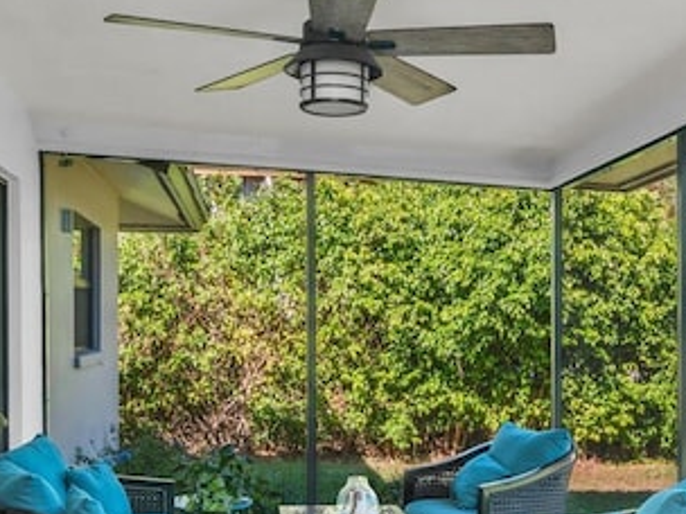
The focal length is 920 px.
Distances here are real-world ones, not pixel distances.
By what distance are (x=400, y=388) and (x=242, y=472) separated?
3.89ft

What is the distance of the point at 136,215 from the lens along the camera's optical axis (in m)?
5.69

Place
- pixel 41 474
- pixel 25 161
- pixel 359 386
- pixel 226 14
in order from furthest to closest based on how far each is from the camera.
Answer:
1. pixel 359 386
2. pixel 25 161
3. pixel 41 474
4. pixel 226 14

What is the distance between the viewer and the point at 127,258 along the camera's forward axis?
568 cm

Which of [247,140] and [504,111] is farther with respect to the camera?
[247,140]

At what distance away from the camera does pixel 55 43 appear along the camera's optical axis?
3.86 m

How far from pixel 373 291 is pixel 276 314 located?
694 mm

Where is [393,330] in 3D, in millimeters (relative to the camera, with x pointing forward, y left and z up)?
(6096, -342, -490)

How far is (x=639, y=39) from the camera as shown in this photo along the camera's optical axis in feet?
11.5

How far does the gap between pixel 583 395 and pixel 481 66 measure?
2.58 m

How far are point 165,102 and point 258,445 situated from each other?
215 cm

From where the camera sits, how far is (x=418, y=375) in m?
6.06

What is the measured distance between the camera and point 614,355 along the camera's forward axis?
539 cm

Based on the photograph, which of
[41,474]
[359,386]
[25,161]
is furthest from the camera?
[359,386]

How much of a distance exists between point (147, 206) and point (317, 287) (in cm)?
113

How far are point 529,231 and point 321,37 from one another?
12.1 ft

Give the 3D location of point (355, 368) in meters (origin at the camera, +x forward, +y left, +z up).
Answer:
(5.99, -0.09, -0.73)

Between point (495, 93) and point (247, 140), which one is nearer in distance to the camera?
point (495, 93)

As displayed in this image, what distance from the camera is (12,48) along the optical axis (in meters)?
3.95

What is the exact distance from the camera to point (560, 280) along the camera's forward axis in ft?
19.7

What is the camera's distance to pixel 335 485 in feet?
19.0

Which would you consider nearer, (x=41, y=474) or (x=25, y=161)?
(x=41, y=474)

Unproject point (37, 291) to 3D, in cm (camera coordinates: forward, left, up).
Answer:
(516, 164, -20)
